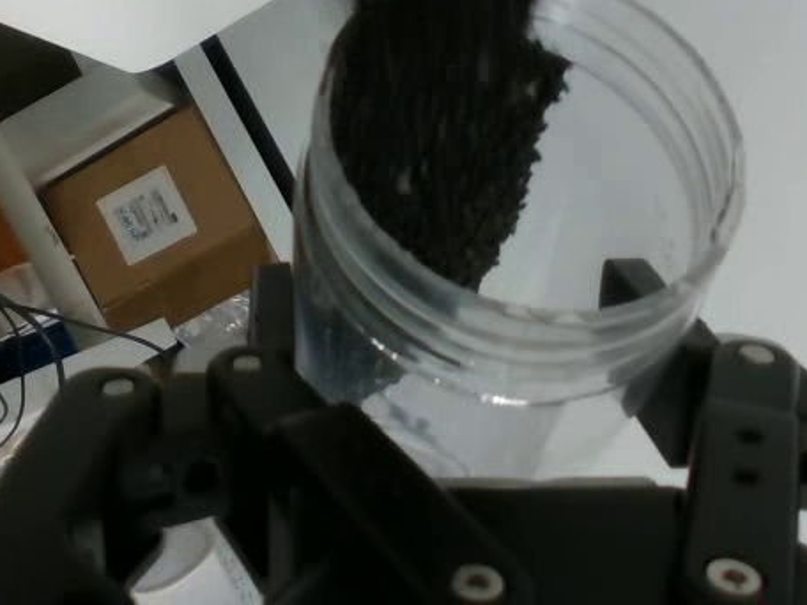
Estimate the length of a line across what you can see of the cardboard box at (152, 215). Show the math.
True size ≈ 22.7 cm
Endpoints: (115, 149), (204, 308)
Size in pixels = √((204 − 115)² + (308 − 149)²) = 182 px
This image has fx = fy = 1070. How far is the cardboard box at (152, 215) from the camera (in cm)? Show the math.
Distance from the camera = focal length × true size ÷ size in pixels = 1070 × 22.7 ÷ 182 = 133.5 cm
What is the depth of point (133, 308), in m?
1.33
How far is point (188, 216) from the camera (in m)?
1.32
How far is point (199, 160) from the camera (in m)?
1.32
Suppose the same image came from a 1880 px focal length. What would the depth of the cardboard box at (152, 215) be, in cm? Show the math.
Distance from the camera = focal length × true size ÷ size in pixels = 1880 × 22.7 ÷ 182 = 234.5 cm
